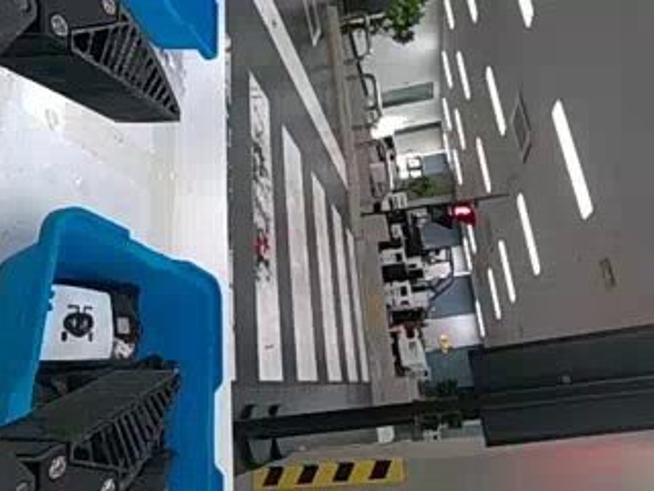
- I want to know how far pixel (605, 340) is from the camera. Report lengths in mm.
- 1556 mm
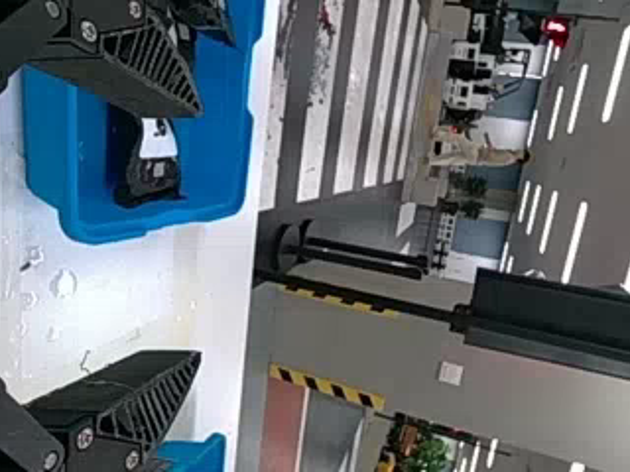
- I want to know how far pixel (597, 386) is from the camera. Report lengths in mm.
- 2147 mm
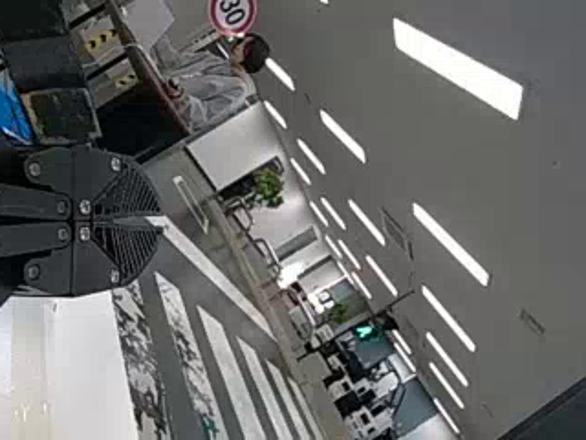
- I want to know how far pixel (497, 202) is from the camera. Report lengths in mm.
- 3282 mm
